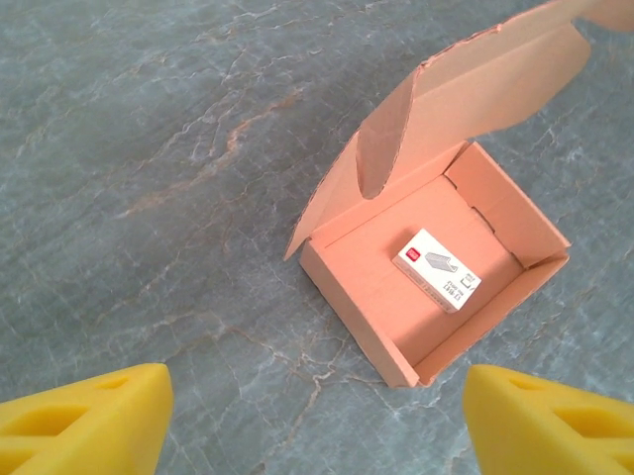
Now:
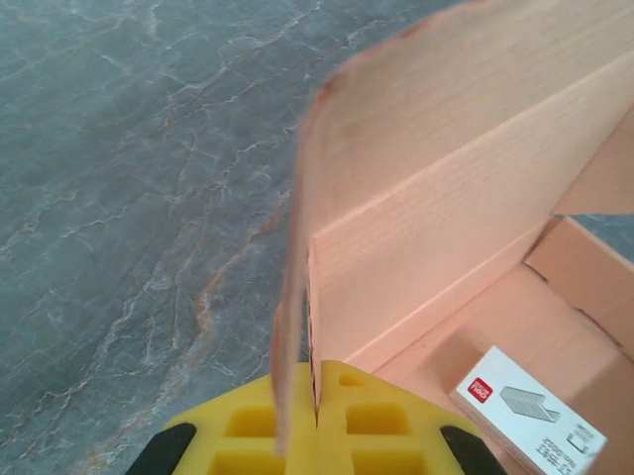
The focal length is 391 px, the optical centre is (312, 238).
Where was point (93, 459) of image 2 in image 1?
[151, 198]
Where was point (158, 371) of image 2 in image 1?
[198, 165]
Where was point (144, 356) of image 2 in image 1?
[190, 155]
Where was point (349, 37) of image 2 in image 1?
[366, 5]
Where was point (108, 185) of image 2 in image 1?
[185, 59]
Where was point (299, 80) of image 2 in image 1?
[324, 25]
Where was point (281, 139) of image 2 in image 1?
[304, 57]
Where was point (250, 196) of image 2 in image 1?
[275, 85]
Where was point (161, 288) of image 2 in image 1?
[208, 122]
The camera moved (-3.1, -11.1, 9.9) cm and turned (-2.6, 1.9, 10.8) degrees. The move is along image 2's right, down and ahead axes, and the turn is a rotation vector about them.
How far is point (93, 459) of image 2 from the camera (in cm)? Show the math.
Same point in image 1: (151, 198)
Lens distortion: small
Without the rotation = (151, 198) rotated by (2.6, -1.9, -10.8) degrees = (129, 212)
Parallax in y = 212 - 459 = -247 px
Pixels from centre = 212 - 238 = -26 px
Depth = (focal length * move down - pixels from centre * move ahead) / parallax = (391 * (-11.1) - (-26) * 9.9) / (-247) = (-4340.1 - (-257.4)) / (-247) = -4082.7 / (-247) = 16.5 cm
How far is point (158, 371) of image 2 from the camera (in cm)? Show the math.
Same point in image 1: (198, 165)
Lens distortion: small
Without the rotation = (198, 165) rotated by (2.6, -1.9, -10.8) degrees = (169, 170)
Parallax in y = 170 - 371 = -201 px
Pixels from centre = 170 - 238 = -68 px
Depth = (focal length * move down - pixels from centre * move ahead) / parallax = (391 * (-11.1) - (-68) * 9.9) / (-201) = (-4340.1 - (-673.2)) / (-201) = -3666.9 / (-201) = 18.2 cm
